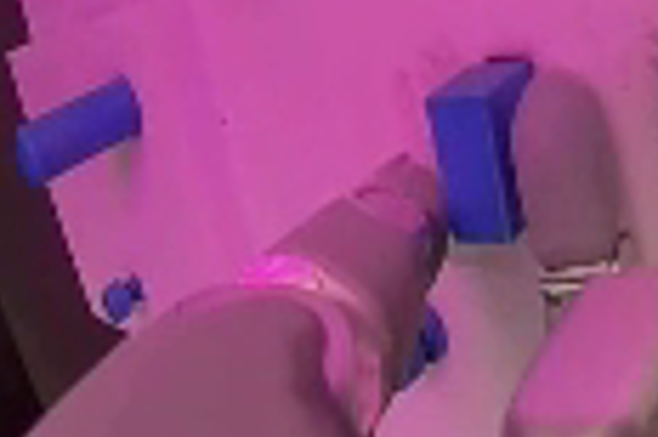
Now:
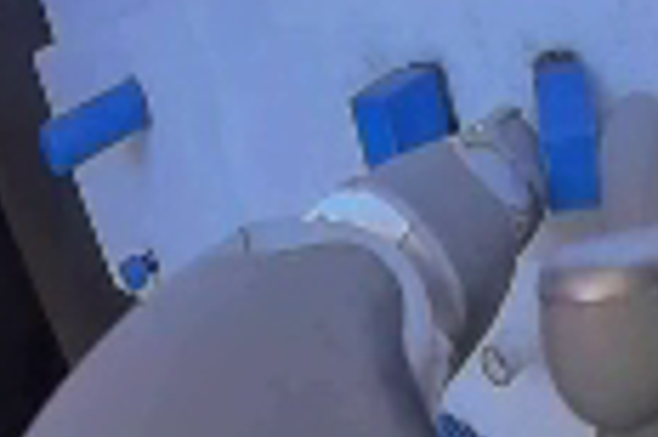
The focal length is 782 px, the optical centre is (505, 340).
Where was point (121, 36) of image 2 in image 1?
[112, 31]
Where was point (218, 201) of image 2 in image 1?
[217, 221]
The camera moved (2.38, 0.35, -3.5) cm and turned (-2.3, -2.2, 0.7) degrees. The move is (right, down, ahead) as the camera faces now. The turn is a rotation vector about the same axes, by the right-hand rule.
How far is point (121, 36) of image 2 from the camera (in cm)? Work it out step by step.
Same point in image 1: (112, 31)
Lens distortion: too large to triangulate
Estimated depth ≈ 28.0 cm
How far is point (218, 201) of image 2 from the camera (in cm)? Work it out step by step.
Same point in image 1: (217, 221)
Lens distortion: too large to triangulate
Estimated depth ≈ 28.6 cm
